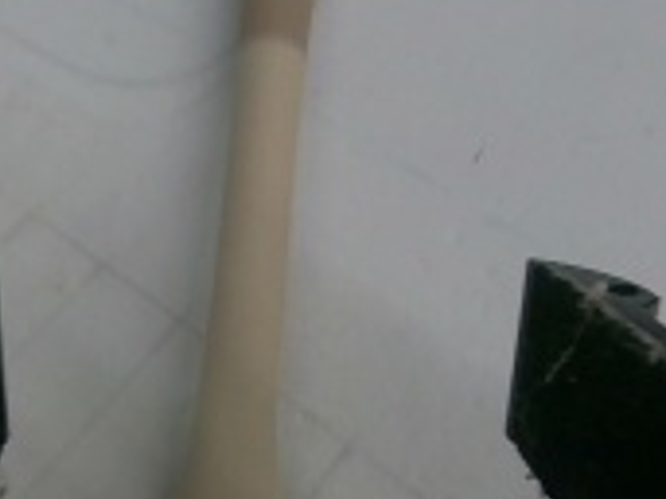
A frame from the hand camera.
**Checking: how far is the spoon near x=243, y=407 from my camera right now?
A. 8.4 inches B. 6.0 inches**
B

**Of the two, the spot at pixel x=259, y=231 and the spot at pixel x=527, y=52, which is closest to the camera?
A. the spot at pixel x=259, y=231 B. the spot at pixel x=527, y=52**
A

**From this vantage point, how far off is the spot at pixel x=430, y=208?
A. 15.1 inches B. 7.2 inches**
B

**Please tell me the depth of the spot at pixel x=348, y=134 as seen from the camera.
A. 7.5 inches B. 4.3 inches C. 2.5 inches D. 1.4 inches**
A

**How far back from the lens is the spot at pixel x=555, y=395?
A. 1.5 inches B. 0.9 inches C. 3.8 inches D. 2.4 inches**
C

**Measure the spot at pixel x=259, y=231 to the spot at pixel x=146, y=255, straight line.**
0.9 inches.

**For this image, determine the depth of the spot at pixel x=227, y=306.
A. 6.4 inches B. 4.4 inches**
A

